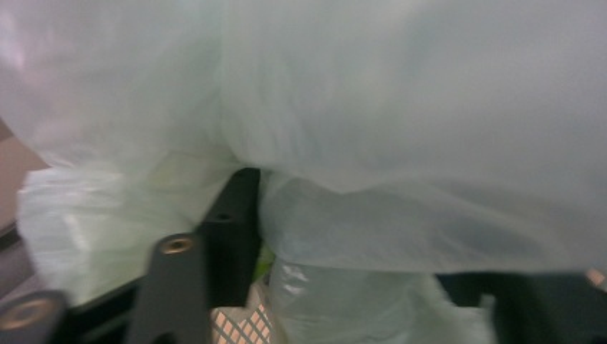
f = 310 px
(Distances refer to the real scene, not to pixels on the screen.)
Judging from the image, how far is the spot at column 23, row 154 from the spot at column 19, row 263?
62.1 centimeters
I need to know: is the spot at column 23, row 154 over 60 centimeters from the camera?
yes
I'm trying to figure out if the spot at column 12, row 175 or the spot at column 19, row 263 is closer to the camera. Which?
the spot at column 12, row 175
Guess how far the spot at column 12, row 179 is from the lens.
114.4 centimeters
